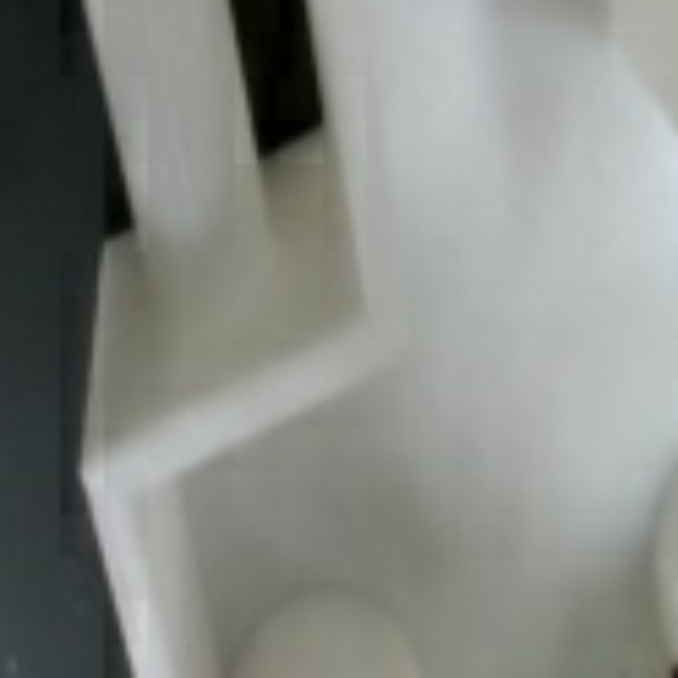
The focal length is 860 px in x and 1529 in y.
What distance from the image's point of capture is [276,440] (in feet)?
0.403

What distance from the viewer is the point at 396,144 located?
11.4cm

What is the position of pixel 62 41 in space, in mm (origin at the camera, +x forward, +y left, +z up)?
(105, 35, 21)

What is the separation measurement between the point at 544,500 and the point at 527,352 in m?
0.015

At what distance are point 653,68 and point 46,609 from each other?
9.4 centimetres

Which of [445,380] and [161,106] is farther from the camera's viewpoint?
[445,380]

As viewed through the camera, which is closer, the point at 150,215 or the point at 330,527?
the point at 150,215

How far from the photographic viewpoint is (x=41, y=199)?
4.34 inches

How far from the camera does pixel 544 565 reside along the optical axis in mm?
137

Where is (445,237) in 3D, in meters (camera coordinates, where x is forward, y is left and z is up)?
(0.119, -0.014, 0.008)

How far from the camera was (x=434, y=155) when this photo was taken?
0.115 m

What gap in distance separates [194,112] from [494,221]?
1.86 inches

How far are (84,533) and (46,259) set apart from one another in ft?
0.085

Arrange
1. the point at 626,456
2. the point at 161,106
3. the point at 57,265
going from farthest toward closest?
1. the point at 626,456
2. the point at 57,265
3. the point at 161,106

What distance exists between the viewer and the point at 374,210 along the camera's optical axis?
0.088 metres

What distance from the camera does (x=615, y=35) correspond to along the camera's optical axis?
115 millimetres

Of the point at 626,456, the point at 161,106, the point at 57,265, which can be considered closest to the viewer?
the point at 161,106

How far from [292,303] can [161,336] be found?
16mm

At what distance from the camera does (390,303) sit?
88 mm

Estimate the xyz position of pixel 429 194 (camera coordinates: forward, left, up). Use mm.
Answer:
(117, -12, 11)

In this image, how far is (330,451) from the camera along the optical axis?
0.125 metres

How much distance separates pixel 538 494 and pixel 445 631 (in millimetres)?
18

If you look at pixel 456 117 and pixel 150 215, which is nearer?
pixel 150 215
